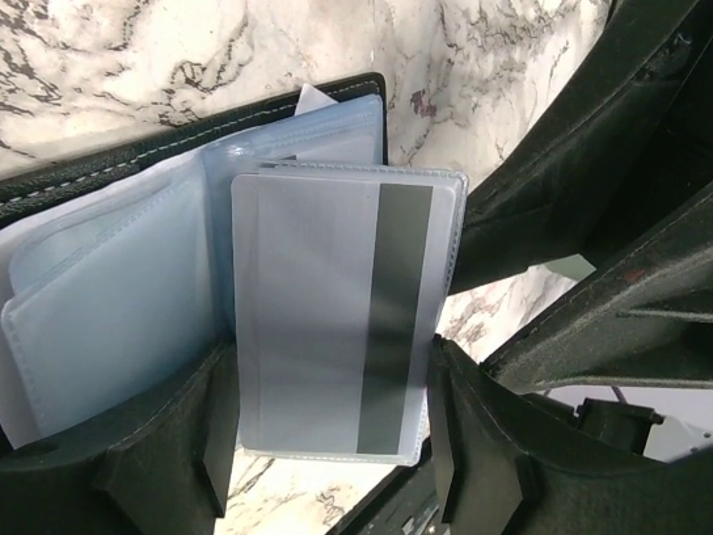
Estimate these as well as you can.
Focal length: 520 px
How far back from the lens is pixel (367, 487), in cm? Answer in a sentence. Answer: The camera sees pixel (367, 487) at a depth of 28.2 centimeters.
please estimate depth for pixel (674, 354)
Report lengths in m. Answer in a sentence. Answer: In this image, the depth of pixel (674, 354) is roughly 0.145 meters.
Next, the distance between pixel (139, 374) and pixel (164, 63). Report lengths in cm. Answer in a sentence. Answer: The vector from pixel (139, 374) to pixel (164, 63) has a length of 7.0 centimeters.
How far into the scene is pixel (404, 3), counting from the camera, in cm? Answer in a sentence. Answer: The range from the camera to pixel (404, 3) is 18.5 centimeters.
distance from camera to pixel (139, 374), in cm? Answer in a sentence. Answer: Along the camera's viewing axis, pixel (139, 374) is 11.8 centimeters out.
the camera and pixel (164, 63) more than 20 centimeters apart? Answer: No.
